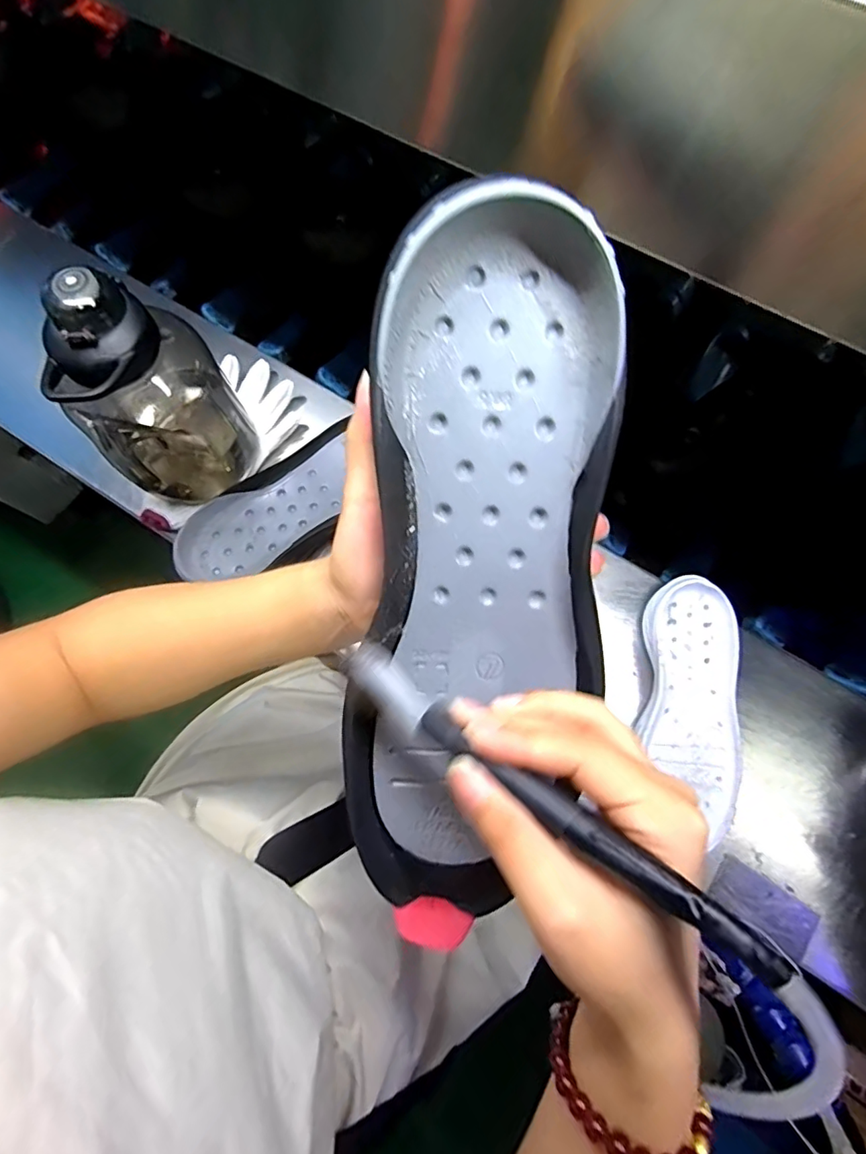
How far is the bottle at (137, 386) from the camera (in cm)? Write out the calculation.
Edges: (45, 283), (240, 482)
Real span ≈ 24.3 cm
Span in the image = √((240 − 45)² + (482 − 283)²) = 279 px
Focal length ≈ 520 px
Distance = focal length × real span ÷ span in the image = 520 × 24.3 ÷ 279 = 45.3 cm
